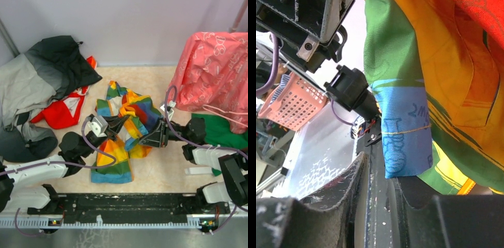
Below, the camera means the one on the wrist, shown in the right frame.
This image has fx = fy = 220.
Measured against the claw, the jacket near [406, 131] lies right.
